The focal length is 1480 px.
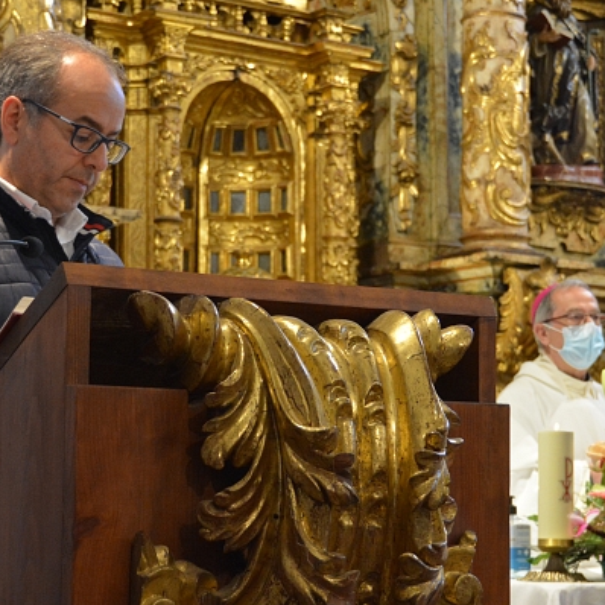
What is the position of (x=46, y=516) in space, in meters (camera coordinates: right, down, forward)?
(-0.23, 0.19, 1.34)

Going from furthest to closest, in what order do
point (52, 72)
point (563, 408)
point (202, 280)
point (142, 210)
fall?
point (142, 210), point (563, 408), point (52, 72), point (202, 280)

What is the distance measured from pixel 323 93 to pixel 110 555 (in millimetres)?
6462

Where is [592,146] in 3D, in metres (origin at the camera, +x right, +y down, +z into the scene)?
(1.64, -0.88, 8.36)

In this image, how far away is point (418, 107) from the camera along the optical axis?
7.79m

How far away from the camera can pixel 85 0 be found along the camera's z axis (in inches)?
276

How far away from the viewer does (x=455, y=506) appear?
54.9 inches

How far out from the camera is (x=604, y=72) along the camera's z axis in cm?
868

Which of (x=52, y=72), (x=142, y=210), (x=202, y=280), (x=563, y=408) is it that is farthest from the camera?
(x=142, y=210)

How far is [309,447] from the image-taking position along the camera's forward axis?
130 centimetres

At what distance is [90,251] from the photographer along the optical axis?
2.38 m

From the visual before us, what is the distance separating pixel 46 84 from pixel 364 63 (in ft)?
18.5

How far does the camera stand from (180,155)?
7.15 meters

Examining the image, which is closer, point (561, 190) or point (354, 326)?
point (354, 326)

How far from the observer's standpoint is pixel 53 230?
223 cm

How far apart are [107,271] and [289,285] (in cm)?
21

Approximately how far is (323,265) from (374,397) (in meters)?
6.08

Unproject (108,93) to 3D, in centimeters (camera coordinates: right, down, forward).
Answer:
(-28, -30, 215)

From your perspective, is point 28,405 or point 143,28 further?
point 143,28

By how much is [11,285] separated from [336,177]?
5506mm

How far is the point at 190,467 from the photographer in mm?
1348

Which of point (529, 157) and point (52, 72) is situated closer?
point (52, 72)

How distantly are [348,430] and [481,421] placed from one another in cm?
26
